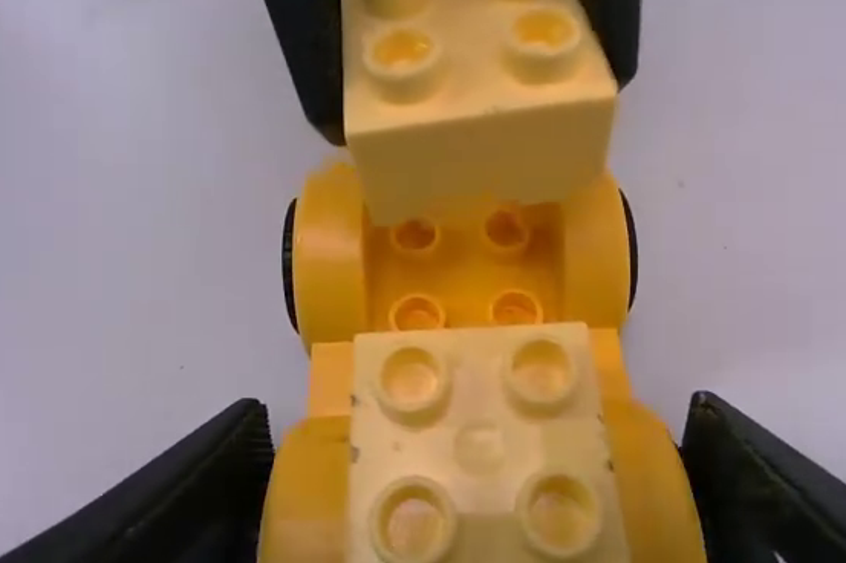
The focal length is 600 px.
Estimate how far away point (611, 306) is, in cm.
10.0
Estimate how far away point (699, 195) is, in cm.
14.2
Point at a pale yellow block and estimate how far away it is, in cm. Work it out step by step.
Pixel: (478, 65)
Edge pixels: (344, 95), (605, 58)
Size in the image = sqrt((605 - 344)^2 + (95 - 58)^2) = 264 px
Real size: about 3.2 cm
Distance from the camera = focal length * real size / size in the image = 600 * 3.2 / 264 = 7.3 cm
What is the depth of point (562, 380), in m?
0.078
